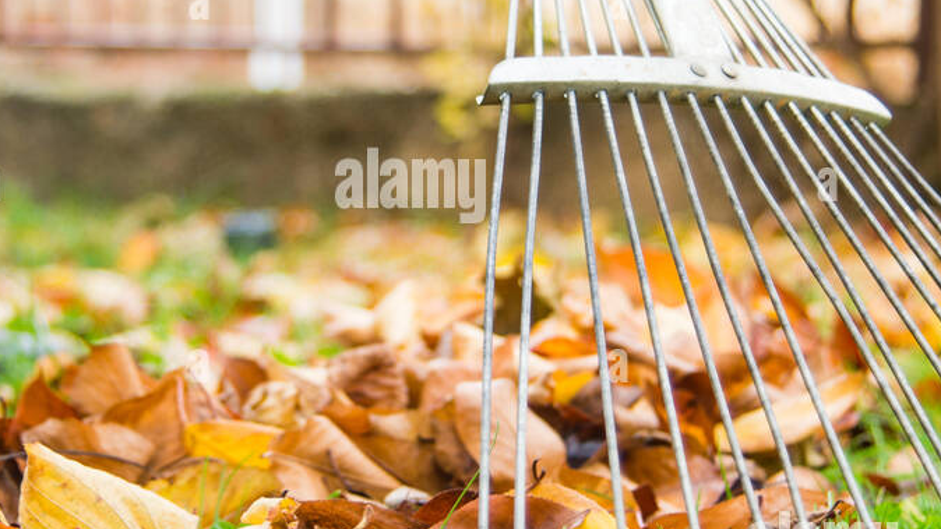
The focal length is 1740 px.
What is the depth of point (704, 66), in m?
0.947
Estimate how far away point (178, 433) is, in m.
1.017
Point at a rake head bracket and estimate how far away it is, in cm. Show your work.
Location: (672, 83)
Endpoints: (494, 71), (876, 97)
Span in the image = √((876 - 494)² + (97 - 71)²) = 383 px
Real span ≈ 20.4 cm
Depth = focal length × real span / span in the image = 1740 × 20.4 / 383 = 92.7 cm
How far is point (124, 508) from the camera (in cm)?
89.7
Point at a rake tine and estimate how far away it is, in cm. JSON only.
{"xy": [612, 437], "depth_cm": 77.2}
